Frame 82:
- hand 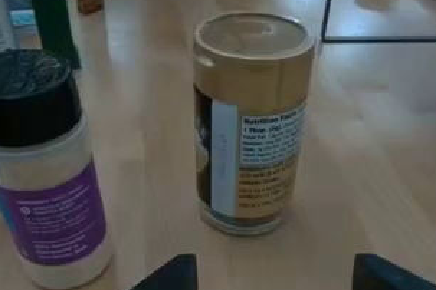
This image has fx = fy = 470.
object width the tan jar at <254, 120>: 2 inches
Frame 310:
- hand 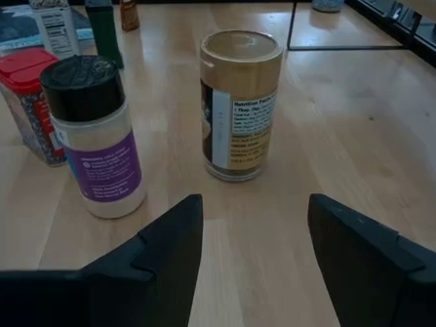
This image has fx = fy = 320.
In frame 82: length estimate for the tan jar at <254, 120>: 5 inches
